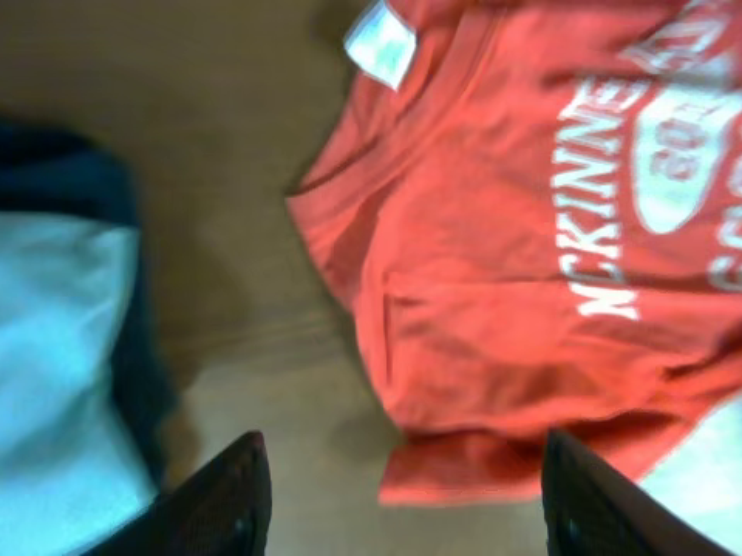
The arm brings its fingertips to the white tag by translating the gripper 0.7 inches left, 2.6 inches up and 9.5 inches forward.
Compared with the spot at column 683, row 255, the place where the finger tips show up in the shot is lower.
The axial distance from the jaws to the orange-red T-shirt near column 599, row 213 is 9.3 inches.
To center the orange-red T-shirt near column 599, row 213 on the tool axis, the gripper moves 4.8 inches right and 1.3 inches down.
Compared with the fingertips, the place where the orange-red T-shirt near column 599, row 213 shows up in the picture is higher.
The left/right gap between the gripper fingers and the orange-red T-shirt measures 4.8 inches right.
